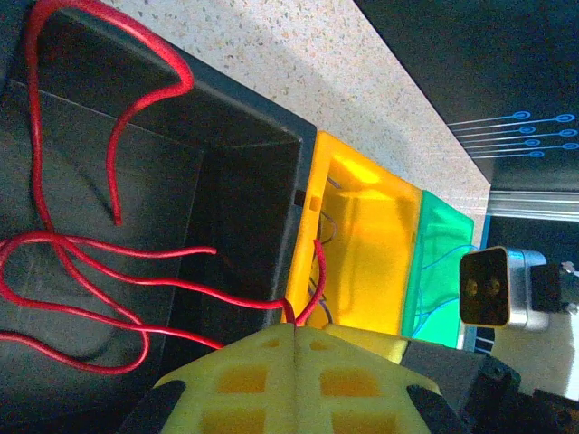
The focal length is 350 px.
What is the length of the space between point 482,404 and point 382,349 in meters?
0.052

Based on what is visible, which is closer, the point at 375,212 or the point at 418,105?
the point at 375,212

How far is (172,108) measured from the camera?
14.7 centimetres

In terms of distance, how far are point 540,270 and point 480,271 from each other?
28 millimetres

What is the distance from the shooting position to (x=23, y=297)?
14.9 centimetres

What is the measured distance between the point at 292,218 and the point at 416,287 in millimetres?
99

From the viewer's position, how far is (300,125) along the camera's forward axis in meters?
0.154

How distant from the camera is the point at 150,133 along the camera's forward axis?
0.181 metres

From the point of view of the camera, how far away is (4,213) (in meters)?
0.142

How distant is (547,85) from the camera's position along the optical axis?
353mm

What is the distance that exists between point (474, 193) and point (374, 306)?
17.50 inches

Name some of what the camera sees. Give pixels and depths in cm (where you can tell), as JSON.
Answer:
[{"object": "red cable", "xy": [320, 271]}, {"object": "yellow bin", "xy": [362, 262], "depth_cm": 22.5}]

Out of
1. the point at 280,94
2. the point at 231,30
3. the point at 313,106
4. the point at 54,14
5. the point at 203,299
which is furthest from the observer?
the point at 313,106

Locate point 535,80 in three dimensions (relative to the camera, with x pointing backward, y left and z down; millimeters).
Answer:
(-350, -247, -136)

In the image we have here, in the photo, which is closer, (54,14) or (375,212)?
(54,14)

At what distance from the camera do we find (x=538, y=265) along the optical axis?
17.1 centimetres

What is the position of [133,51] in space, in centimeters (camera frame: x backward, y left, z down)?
(-10.5, 4.7, -5.0)

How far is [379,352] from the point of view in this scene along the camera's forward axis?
0.480 feet
